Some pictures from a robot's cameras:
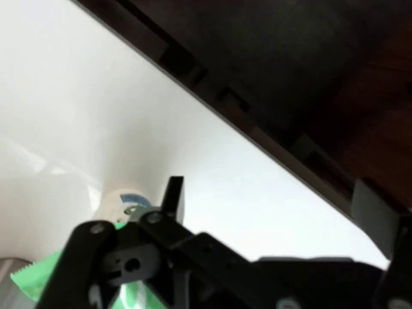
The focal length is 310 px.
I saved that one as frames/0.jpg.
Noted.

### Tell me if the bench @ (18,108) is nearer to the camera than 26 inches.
yes

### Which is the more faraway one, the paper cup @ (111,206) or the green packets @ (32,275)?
paper cup

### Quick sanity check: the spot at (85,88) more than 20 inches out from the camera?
no

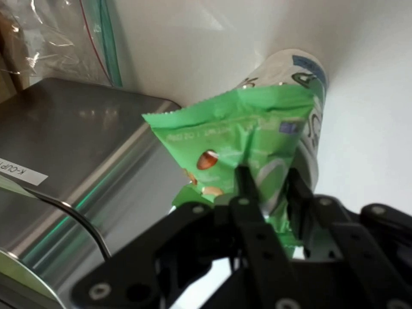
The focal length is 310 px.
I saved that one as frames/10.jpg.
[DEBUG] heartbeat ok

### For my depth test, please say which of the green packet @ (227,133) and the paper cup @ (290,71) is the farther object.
paper cup

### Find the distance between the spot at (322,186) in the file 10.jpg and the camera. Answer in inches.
13.7

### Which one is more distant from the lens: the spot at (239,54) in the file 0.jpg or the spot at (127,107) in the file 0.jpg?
spot at (239,54) in the file 0.jpg

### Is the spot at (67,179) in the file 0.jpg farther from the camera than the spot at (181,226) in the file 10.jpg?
yes

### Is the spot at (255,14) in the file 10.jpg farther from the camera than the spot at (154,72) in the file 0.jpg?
no

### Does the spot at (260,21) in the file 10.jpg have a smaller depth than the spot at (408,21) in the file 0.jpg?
yes

